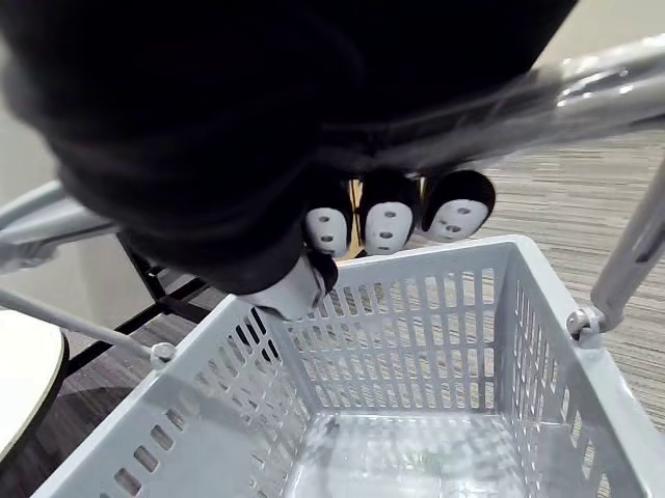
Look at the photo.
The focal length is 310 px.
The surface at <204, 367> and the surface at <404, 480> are 23.5 centimetres apart.
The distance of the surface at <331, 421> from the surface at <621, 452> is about 31.8 centimetres.
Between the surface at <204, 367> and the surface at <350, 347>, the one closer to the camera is the surface at <204, 367>.
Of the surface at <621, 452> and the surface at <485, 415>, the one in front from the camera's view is the surface at <621, 452>.
